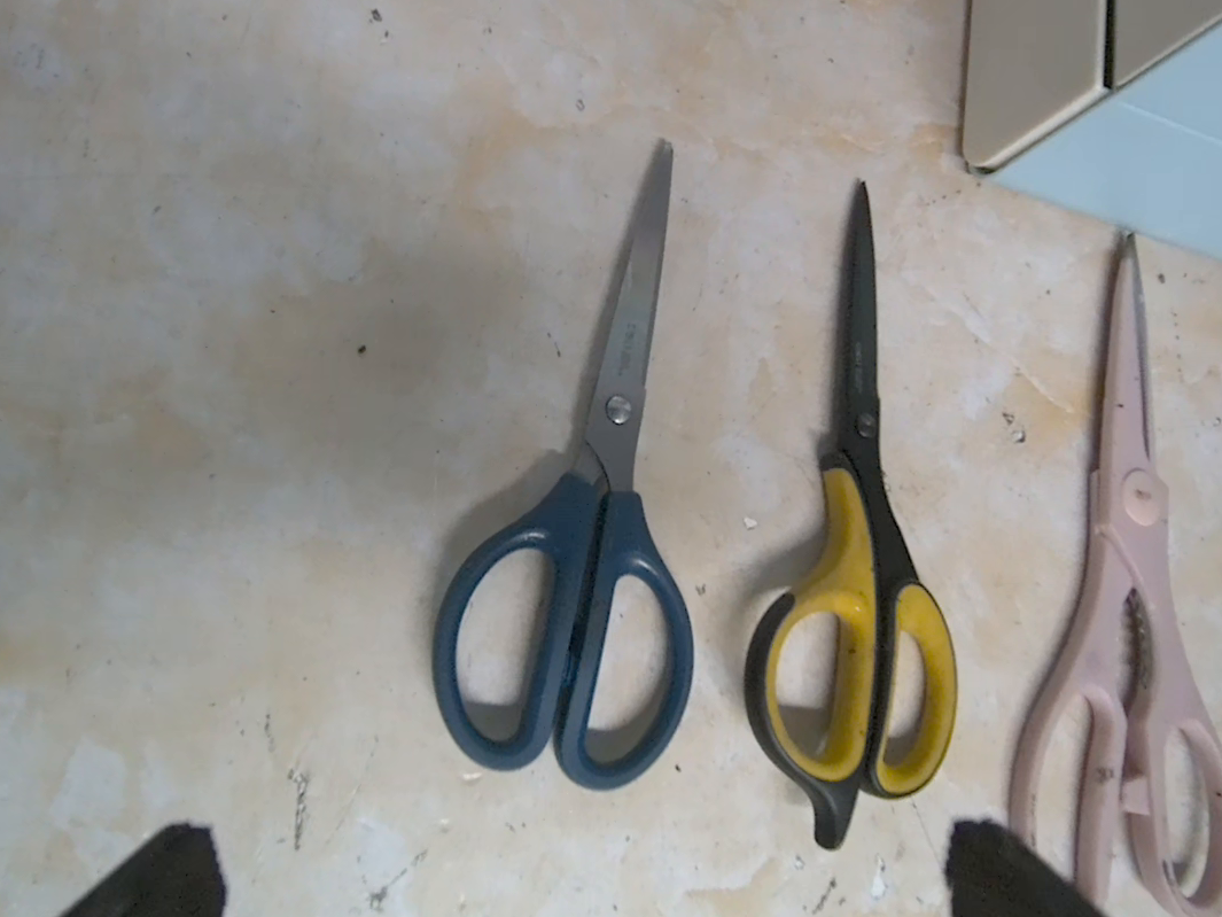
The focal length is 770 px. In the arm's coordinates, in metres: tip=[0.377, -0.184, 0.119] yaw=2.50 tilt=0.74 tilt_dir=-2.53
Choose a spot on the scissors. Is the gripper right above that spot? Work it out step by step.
Scissors: at (582, 528)
Where the gripper would land: (497, 741)
Offset right in the image ≈ 0.020 m
Offset up in the image ≈ 0.048 m
Image right, in the arm's axes = (cos(yaw), sin(yaw)) = (cos(2.50), sin(2.50)) = (-0.801, 0.598)
Image up, in the arm's axes = (-sin(yaw), cos(yaw)) = (-0.598, -0.801)
Move = offset right · image right + offset up · image up = 0.020 · (-0.801, 0.598) + 0.048 · (-0.598, -0.801) = (-0.045, -0.026) m
Target = tip + move = (0.377, -0.184) + (-0.045, -0.026) = (0.332, -0.210) m
Length of the move = √((-0.045)² + (-0.026)²) = 0.052 m
Lined up (within 0.02 m)? 0.052 ≥ 0.02, so no
